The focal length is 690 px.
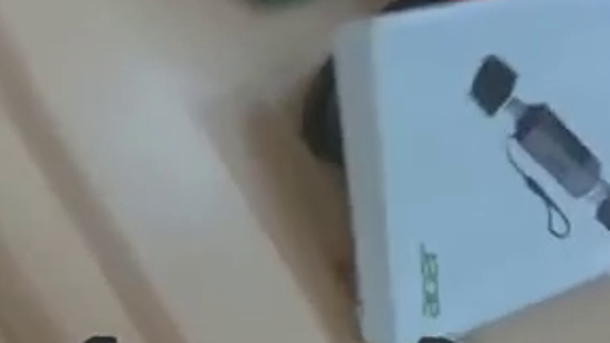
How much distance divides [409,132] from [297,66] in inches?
1.90

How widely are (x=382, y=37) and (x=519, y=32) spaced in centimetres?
4.2

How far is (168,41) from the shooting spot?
0.613ft

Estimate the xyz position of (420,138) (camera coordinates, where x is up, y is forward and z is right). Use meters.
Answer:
(0.007, 0.170, 0.026)

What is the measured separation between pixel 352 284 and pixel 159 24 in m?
0.09

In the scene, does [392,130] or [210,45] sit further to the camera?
[210,45]

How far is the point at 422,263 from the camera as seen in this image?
0.576 ft

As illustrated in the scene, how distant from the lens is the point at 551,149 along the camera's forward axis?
19.4 cm

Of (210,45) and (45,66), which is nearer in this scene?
(45,66)

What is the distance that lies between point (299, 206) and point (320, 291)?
0.079 feet

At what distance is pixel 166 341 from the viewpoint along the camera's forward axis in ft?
0.56

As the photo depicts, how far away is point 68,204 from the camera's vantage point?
16.6 cm

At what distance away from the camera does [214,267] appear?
17.9 cm

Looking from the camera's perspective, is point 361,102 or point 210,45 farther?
point 210,45

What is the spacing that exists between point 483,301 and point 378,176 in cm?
5.0

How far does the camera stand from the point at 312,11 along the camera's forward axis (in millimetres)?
208

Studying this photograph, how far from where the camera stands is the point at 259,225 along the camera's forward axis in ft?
0.61

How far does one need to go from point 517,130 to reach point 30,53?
0.411 feet

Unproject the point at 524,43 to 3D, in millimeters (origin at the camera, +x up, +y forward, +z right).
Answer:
(31, 184, 53)

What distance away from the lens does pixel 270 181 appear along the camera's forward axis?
191mm

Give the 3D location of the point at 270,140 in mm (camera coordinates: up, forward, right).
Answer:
(8, 194, -10)
